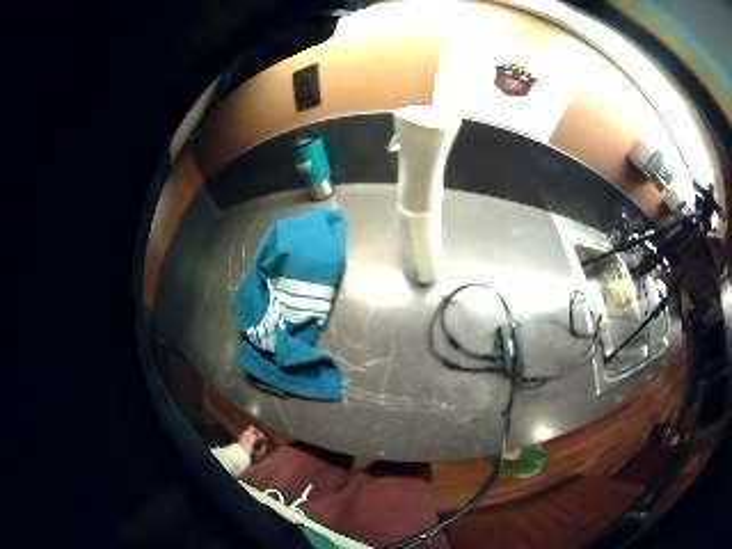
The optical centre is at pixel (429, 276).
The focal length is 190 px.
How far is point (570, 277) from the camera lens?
0.39 meters

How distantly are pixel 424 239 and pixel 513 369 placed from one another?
0.816 feet

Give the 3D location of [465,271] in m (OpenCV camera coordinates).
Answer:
(0.071, -0.011, 0.363)

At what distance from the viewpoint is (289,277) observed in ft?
0.90

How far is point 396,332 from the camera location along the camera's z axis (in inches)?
11.77

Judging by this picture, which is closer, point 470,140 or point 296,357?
point 296,357

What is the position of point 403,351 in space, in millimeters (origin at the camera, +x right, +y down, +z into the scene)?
(-41, 121, 287)

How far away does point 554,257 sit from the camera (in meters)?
0.41

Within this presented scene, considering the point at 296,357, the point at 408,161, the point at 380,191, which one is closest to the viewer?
the point at 408,161

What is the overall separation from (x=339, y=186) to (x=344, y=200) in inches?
3.54

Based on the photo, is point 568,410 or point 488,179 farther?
point 488,179

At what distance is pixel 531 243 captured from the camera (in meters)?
0.42

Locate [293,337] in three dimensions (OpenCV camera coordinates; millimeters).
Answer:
(-237, 107, 261)

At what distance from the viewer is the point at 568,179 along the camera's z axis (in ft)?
1.32

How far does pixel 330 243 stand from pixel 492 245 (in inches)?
13.57

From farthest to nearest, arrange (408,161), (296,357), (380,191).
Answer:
(380,191) → (296,357) → (408,161)

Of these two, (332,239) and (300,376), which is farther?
(332,239)

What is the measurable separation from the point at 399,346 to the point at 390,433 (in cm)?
15.0

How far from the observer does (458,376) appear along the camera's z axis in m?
0.27

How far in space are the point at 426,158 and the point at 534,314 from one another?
333 millimetres

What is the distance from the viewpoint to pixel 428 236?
0.814ft

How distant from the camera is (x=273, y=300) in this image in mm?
273

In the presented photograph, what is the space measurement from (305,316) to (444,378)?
25.2cm
